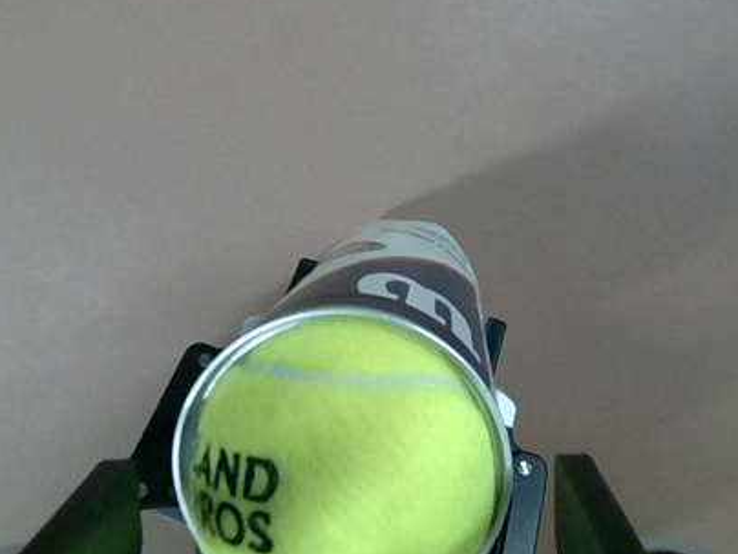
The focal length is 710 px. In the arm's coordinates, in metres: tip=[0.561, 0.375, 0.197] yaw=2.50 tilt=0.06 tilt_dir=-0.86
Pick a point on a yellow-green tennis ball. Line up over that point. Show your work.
Yellow-green tennis ball: pixel (340, 500)
Going straight down, the gripper lands at: (348, 468)
Gap right in the picture: about 0.002 m
Gap up in the picture: about 0.006 m (as if seen from straight overhead; perspective puts the point's pixel below the landing spot)
Picture right, in the arm's axes = (cos(yaw), sin(yaw)) = (cos(2.50), sin(2.50)) = (-0.801, 0.598)
Picture up, in the arm's axes = (-sin(yaw), cos(yaw)) = (-0.598, -0.801)
Move = gap right * picture right + gap up * picture up = 0.002 * (-0.801, 0.598) + 0.006 * (-0.598, -0.801) = (-0.005, -0.004) m
Goal = tip + move = (0.561, 0.375) + (-0.005, -0.004) = (0.556, 0.371) m
Distance to move = sqrt((-0.005)^2 + (-0.004)^2) = 0.006 m
Lined up before the move (within 0.02 m)? 0.006 < 0.02, so yes
